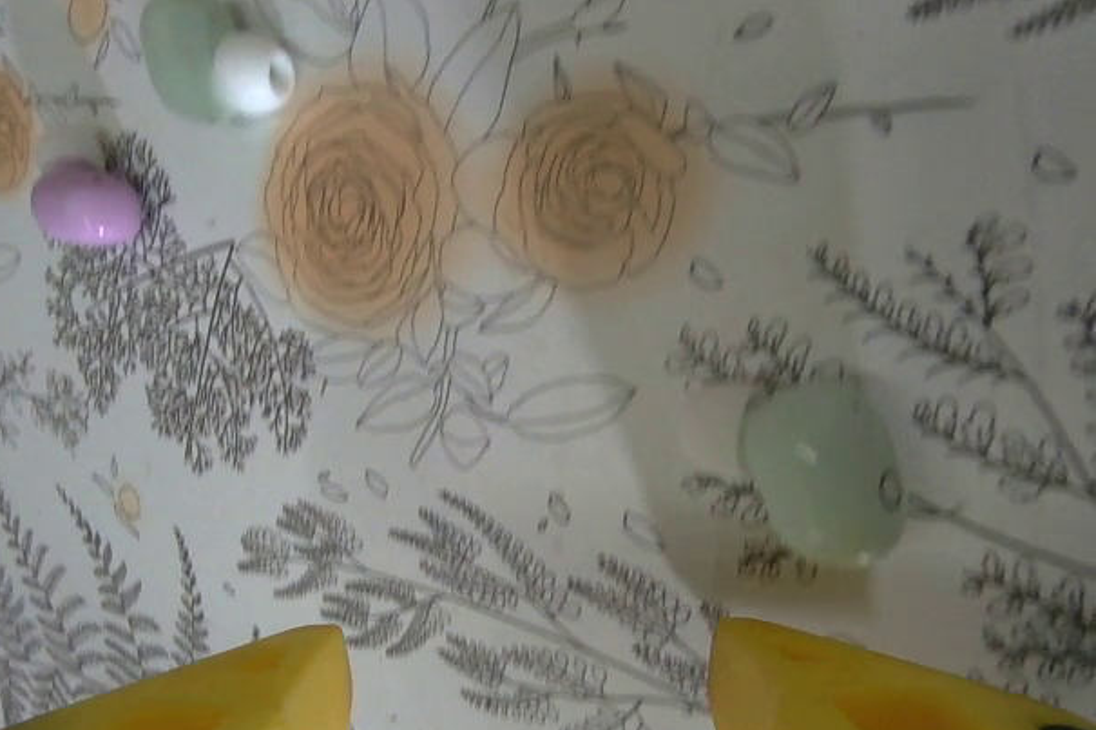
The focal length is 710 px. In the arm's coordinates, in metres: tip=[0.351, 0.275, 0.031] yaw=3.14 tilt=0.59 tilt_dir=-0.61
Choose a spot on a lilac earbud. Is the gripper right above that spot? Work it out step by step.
Lilac earbud: pixel (84, 207)
Where the gripper would land: (581, 611)
Error right in the picture ≈ -0.094 m
Error up in the picture ≈ 0.066 m
Picture right, in the arm's axes = (cos(yaw), sin(yaw)) = (cos(3.14), sin(3.14)) = (-1.000, 0.002)
Picture up, in the arm's axes = (-sin(yaw), cos(yaw)) = (-0.002, -1.000)
Move = error right · picture right + error up · picture up = -0.094 · (-1.000, 0.002) + 0.066 · (-0.002, -1.000) = (0.094, -0.066) m
New position = tip + move = (0.351, 0.275) + (0.094, -0.066) = (0.445, 0.209) m
Distance to move = √(0.094² + (-0.066)²) = 0.115 m
Lined up (within 0.02 m)? 0.115 ≥ 0.02, so no
